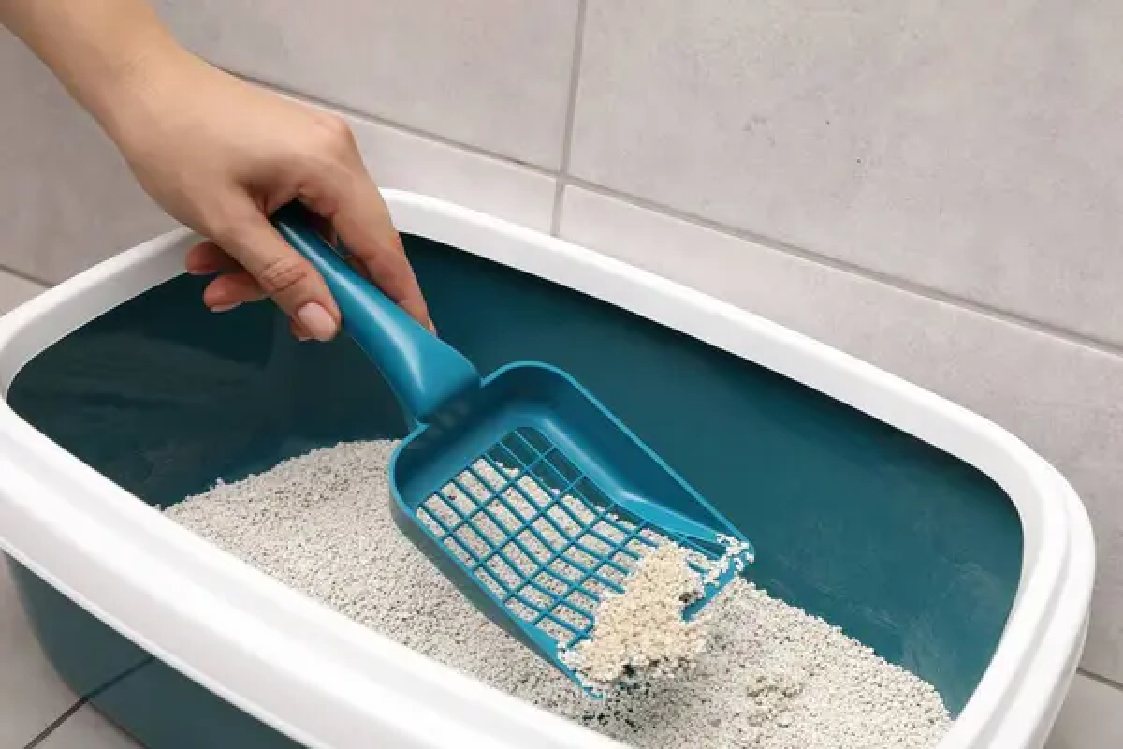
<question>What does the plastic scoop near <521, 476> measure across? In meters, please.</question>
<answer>0.110 m</answer>
